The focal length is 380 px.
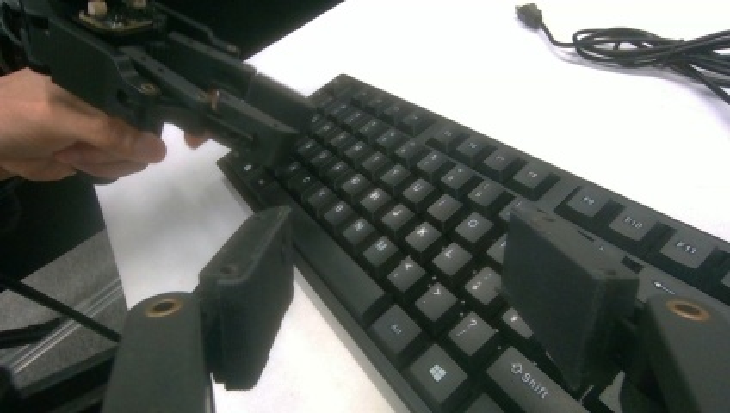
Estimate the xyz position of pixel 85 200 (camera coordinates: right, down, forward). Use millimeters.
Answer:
(-882, -19, 1173)

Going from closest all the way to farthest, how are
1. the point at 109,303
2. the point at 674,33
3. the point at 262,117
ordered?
the point at 262,117 → the point at 674,33 → the point at 109,303

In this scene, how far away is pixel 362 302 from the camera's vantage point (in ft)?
0.545

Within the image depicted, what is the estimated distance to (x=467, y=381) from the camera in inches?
5.21

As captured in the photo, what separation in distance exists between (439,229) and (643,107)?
5.99 inches

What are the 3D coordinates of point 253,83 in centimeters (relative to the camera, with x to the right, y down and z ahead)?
(-6.4, -7.1, 21.7)

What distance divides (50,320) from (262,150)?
135.3cm

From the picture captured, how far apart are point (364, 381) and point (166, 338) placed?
122mm

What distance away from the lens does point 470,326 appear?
0.470 feet

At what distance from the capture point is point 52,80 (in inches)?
6.67

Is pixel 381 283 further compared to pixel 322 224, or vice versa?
pixel 322 224

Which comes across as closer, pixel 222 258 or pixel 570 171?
pixel 222 258

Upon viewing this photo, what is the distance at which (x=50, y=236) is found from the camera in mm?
1151

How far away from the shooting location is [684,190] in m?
0.178

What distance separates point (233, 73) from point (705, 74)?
0.276 metres

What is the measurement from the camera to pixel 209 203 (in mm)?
278

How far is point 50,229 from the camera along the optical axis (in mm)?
1141

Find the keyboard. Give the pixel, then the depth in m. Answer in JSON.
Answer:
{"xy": [448, 214], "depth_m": 0.181}
